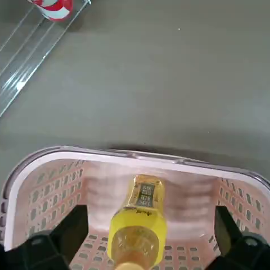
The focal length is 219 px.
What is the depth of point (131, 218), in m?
0.224
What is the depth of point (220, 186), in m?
0.373
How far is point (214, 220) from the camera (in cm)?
38.7
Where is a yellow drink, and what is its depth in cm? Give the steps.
Position in the image: (139, 222)
Edge pixels: (111, 219), (166, 226)
Apparent span = sqrt((166 - 111)^2 + (226 - 219)^2) = 55 px
Actual span: about 5.9 cm
Depth = focal length * actual span / apparent span = 219 * 5.9 / 55 = 23.5 cm
